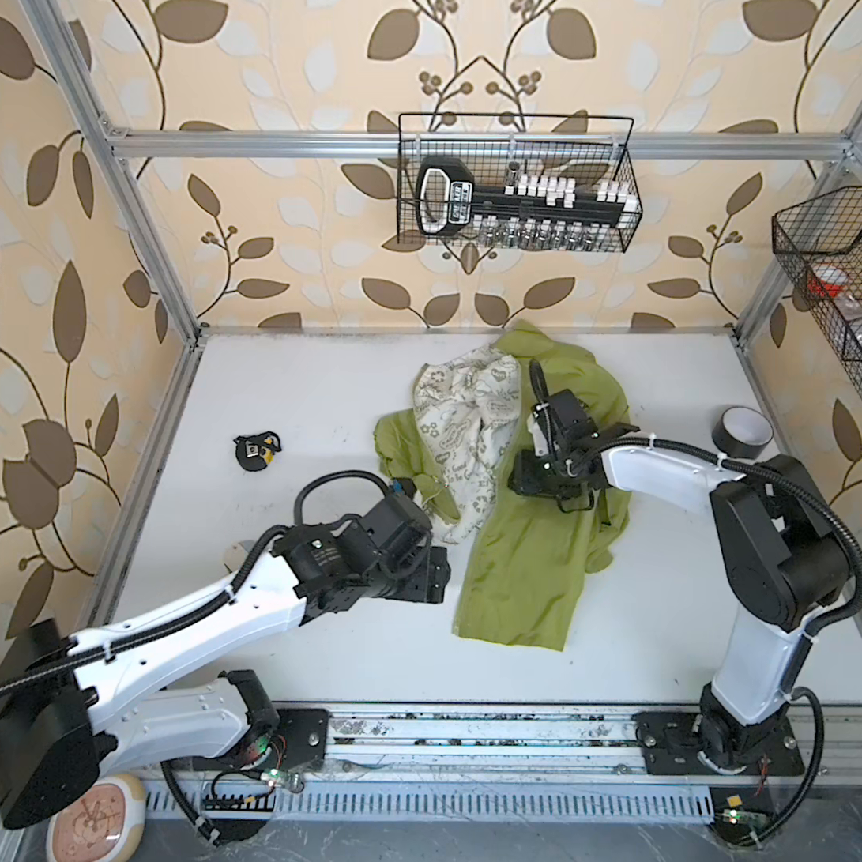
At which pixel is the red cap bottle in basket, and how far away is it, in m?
(830, 280), 0.822 m
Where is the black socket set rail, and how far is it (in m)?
(519, 210), 0.860 m
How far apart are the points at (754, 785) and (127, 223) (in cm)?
126.4
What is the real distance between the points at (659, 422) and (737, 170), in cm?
45.0
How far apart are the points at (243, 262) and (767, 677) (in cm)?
104.2
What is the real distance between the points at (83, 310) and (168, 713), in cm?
64.1
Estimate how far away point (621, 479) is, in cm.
67.8
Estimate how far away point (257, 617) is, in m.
0.493
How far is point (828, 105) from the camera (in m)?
0.900
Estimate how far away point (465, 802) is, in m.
0.719
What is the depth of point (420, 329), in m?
1.259
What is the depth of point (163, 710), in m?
0.546
